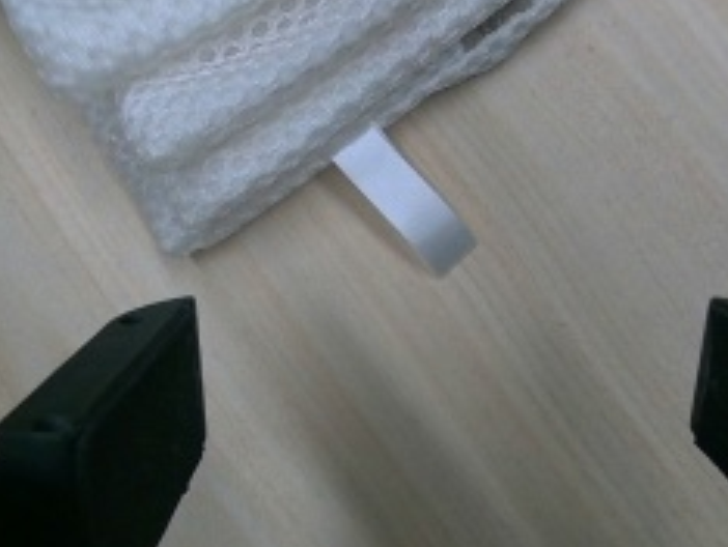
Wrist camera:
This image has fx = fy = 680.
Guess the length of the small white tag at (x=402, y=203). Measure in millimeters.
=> I'd put the small white tag at (x=402, y=203) at 30 millimeters.
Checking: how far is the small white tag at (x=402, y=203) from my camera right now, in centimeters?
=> About 13.2 centimeters from the camera.
